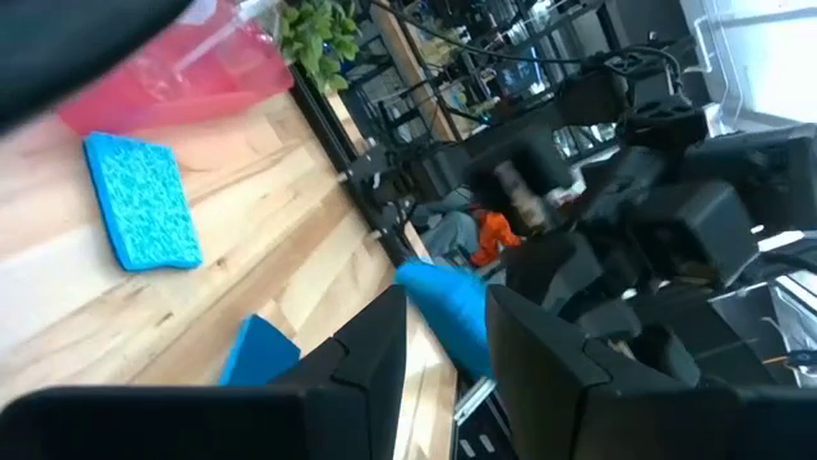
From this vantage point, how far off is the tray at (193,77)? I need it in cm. 39.3 cm
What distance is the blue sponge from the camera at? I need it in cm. 30.6 cm
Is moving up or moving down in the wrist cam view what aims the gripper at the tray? up
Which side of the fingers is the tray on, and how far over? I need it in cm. left 22.0 cm
